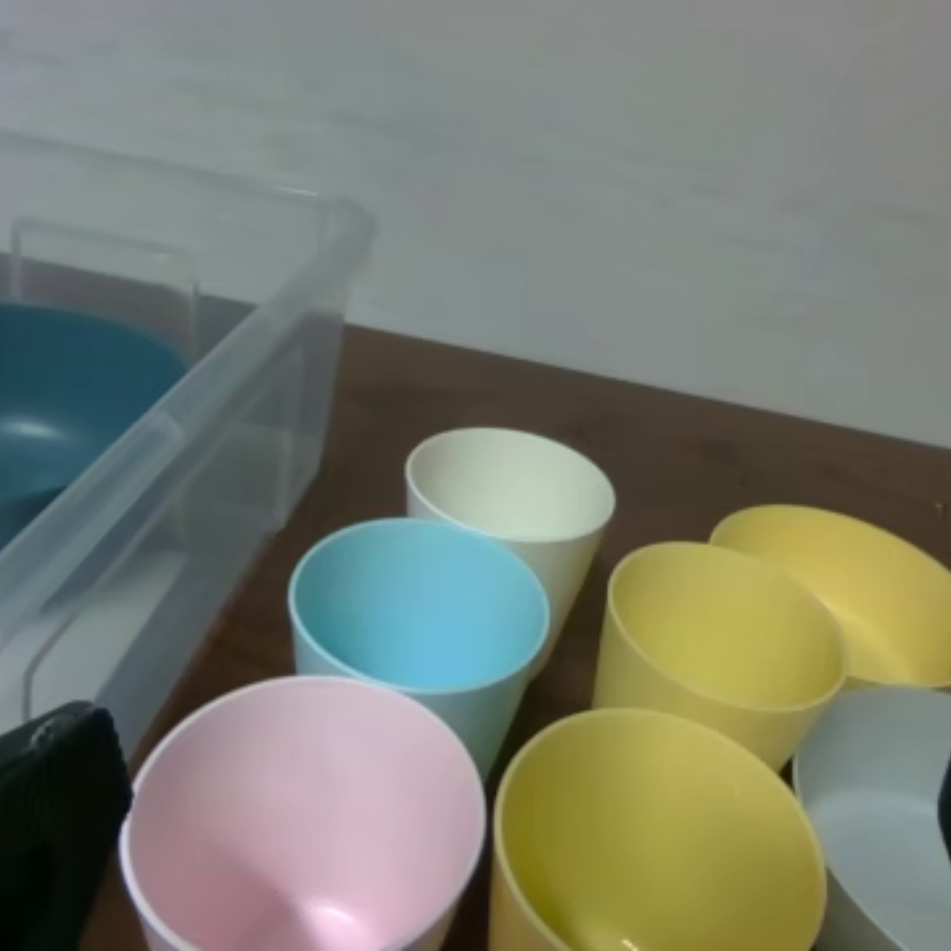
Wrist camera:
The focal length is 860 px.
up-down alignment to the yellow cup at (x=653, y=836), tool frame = 0.121 m down.
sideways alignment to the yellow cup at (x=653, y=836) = 0.037 m right.
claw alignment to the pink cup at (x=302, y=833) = 0.061 m left and 0.119 m down.
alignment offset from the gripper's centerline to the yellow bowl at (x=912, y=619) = 0.177 m right and 0.152 m down.
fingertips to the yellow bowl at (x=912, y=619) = 0.347 m.
